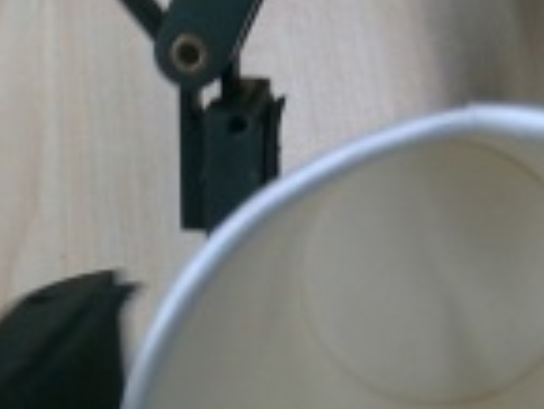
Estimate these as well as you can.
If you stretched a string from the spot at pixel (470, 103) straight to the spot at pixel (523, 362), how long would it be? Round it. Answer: 7cm
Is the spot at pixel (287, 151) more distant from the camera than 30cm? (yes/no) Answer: no
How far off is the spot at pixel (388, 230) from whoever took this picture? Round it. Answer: 20cm
